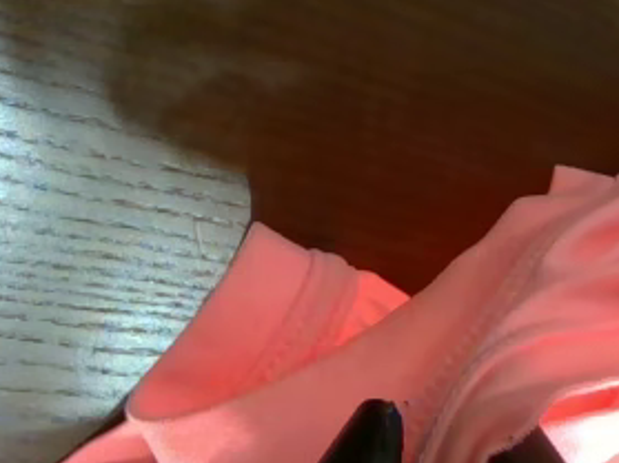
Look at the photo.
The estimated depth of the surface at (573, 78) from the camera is 5.9 inches.
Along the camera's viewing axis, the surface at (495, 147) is 6.0 inches out.
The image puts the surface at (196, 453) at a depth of 6.1 inches.
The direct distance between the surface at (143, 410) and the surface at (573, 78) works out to 4.6 inches.
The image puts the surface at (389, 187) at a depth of 6.0 inches.
